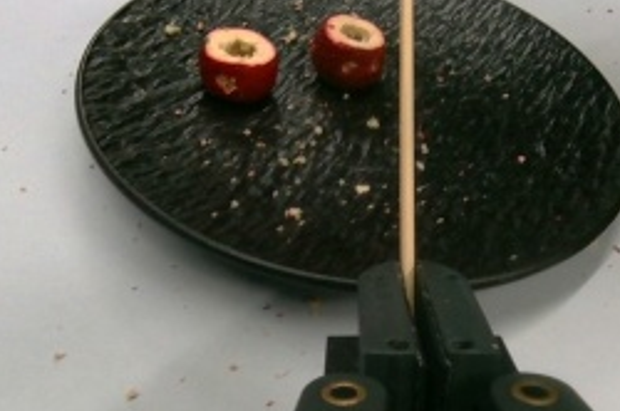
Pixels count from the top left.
Question: Asked which side of the red fruit at (236,55) the thin wooden skewer at (407,290) is on, which answer would be a lie, right or left? Answer in JSON.
Answer: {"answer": "left"}

Question: If the red fruit at (236,55) and the thin wooden skewer at (407,290) swapped places, which way would the thin wooden skewer at (407,290) have to move across the image, right or left? Answer in JSON.
Answer: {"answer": "left"}

Question: If a sensor reports each object's distance from the lens in meters, which reading would be lower, the red fruit at (236,55) or the thin wooden skewer at (407,290)? Answer in JSON.
Answer: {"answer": "the thin wooden skewer"}

